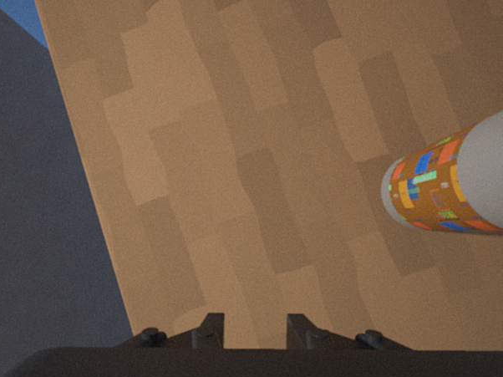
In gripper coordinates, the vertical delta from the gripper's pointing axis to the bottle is 5.5 centimeters up.
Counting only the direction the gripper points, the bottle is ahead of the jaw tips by 5.4 centimeters.
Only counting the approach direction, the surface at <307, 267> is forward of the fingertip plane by 13.9 centimeters.
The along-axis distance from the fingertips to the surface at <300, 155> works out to 15.0 centimeters.
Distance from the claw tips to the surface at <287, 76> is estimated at 22.1 centimeters.
